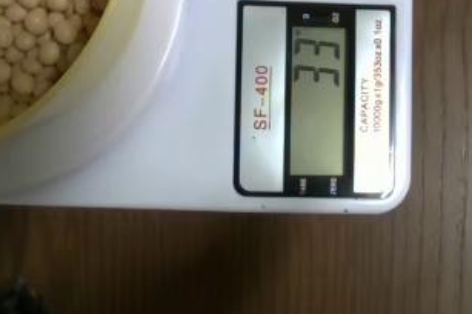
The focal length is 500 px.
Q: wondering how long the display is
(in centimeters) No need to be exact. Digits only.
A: 5
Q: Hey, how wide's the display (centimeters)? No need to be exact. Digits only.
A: 2
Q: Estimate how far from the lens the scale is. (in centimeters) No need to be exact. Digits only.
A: 17
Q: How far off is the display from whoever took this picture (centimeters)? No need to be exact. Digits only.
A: 18
